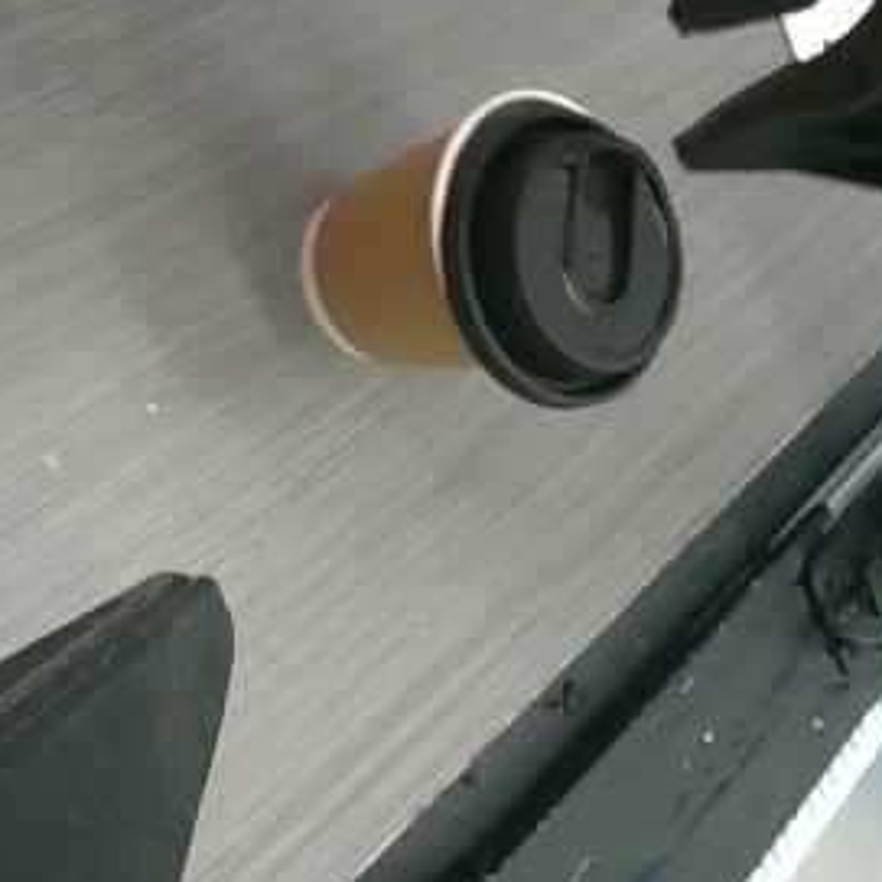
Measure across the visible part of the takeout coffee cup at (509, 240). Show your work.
True size: about 11.4 cm
Opposite edges: (337, 196), (681, 284)
Apparent size = sqrt((681 - 337)^2 + (284 - 196)^2) = 355 px
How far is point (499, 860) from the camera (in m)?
0.484
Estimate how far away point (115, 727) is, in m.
0.114
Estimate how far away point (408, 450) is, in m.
0.459
